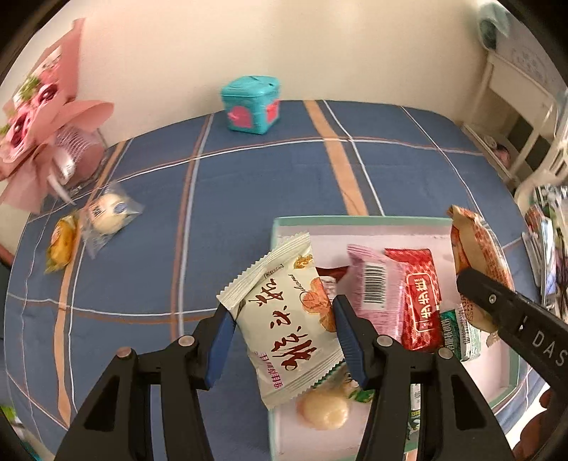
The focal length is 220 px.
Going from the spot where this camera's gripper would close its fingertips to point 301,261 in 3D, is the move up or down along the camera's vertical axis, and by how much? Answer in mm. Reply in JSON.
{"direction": "up", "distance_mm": 24}

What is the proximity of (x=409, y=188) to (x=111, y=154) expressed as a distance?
0.595 m

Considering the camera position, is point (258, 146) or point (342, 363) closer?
point (342, 363)

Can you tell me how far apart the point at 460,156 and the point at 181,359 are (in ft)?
1.711

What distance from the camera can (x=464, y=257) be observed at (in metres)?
0.110

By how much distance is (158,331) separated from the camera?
185mm

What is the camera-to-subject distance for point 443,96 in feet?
1.173

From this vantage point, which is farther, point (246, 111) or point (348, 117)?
point (348, 117)

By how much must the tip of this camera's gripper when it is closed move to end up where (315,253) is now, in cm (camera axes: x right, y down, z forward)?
(3.3, -2.5, 8.9)

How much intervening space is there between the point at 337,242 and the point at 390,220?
0.208 ft

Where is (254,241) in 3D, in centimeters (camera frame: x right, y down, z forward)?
(-3.1, -0.2, 23.1)

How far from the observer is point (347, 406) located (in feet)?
0.400

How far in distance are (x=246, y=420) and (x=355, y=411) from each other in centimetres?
9.8

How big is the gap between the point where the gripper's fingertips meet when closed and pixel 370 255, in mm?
97

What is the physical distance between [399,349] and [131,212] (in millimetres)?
317

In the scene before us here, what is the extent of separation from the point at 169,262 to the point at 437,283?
0.971 feet

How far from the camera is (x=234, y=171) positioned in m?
0.281

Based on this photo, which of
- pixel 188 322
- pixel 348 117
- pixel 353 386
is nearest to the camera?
pixel 353 386

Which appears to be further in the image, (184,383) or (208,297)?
(208,297)

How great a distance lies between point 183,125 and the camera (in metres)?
0.368

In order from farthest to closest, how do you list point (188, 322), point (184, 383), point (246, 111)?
point (246, 111) > point (188, 322) > point (184, 383)

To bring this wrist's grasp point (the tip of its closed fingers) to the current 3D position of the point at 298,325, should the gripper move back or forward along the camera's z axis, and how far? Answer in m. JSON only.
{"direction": "back", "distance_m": 0.025}

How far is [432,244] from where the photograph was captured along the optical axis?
221 millimetres

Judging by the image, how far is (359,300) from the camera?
16.5cm

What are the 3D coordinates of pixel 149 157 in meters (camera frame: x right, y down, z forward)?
(-0.244, -0.157, 0.320)

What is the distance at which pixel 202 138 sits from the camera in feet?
1.086

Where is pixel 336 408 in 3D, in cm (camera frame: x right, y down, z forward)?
(3.8, 11.9, 12.0)
